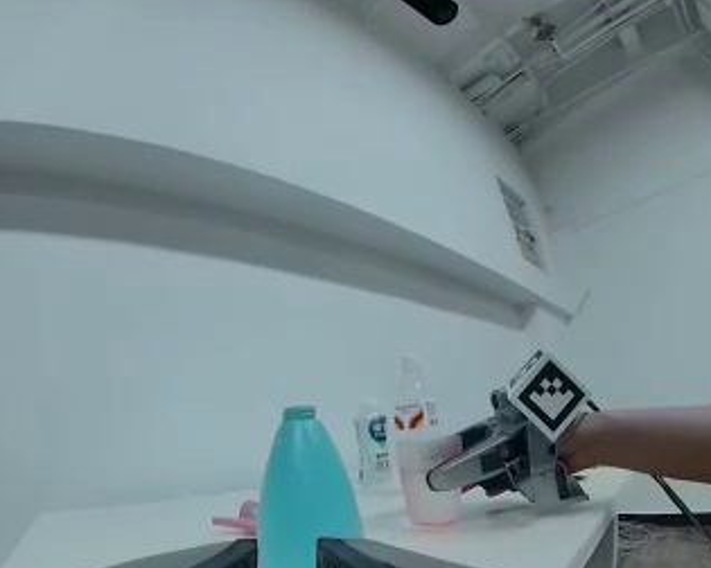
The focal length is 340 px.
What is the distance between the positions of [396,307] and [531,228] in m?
1.595

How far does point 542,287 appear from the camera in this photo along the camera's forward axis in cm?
200.5

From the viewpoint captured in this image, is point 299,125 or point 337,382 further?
point 299,125

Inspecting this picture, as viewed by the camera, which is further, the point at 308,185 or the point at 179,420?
the point at 308,185

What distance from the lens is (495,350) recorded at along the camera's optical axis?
1.610m

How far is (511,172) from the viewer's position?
8.068 ft

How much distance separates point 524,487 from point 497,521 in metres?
0.050

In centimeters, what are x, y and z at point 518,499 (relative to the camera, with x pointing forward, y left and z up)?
(39.1, -23.4, -27.5)

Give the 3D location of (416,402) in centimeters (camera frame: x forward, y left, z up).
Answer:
(52.2, -10.1, -18.3)

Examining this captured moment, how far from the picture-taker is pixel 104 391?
523mm

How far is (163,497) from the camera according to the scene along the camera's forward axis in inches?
19.90

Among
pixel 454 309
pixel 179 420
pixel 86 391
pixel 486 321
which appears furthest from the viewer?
pixel 486 321

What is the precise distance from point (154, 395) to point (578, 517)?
2.364ft

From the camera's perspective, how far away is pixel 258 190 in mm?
864

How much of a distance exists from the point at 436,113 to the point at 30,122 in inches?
71.50

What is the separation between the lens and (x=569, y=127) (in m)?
2.775

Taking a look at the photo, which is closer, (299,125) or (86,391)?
(86,391)

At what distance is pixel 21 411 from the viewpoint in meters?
0.405

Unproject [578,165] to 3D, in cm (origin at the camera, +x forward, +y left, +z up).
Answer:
(266.1, -179.4, 101.7)

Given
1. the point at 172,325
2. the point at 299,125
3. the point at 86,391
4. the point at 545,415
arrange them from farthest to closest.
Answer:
the point at 299,125
the point at 172,325
the point at 86,391
the point at 545,415

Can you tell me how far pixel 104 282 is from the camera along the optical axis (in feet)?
2.000

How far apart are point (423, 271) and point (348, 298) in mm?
455

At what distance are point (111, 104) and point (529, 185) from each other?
9.276ft
